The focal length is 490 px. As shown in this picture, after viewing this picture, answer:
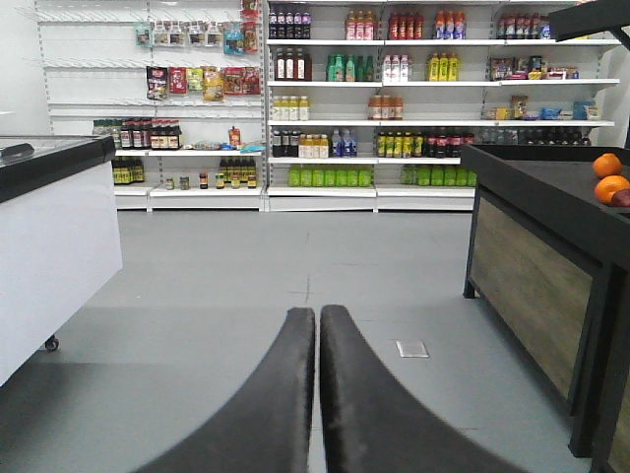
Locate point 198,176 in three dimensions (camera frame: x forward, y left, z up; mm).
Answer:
(4206, 977, 378)

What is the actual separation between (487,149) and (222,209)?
233.9 cm

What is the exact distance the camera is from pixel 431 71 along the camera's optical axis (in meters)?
3.813

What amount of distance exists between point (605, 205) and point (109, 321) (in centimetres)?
193.6

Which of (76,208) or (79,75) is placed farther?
(79,75)

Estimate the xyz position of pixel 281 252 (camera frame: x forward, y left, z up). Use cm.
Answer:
(302.4, 19.3, -19.8)

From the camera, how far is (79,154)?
1.562 meters

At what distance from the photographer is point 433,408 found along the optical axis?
1615mm

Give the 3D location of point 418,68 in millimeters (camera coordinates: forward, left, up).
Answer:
(3976, -866, 1237)

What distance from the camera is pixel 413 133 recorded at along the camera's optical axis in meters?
4.022

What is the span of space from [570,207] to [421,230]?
2188mm

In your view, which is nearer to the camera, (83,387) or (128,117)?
(83,387)

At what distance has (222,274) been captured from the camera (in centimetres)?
268.8

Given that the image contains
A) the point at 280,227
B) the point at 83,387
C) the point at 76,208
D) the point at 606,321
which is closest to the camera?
the point at 606,321

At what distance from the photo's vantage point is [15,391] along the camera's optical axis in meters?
1.687

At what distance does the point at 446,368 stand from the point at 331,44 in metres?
2.729

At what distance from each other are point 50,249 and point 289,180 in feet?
9.007

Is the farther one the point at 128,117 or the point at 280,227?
the point at 128,117

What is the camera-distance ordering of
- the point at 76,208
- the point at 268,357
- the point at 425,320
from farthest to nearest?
the point at 425,320 > the point at 76,208 > the point at 268,357

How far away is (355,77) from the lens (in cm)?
386.7

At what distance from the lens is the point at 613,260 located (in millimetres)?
1127

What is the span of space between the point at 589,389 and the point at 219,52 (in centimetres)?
355.0

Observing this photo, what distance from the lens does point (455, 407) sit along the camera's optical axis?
63.81 inches
